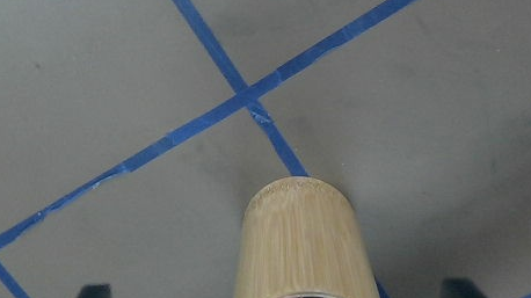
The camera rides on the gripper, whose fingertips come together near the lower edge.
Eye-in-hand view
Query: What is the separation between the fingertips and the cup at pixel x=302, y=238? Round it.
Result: 14 cm
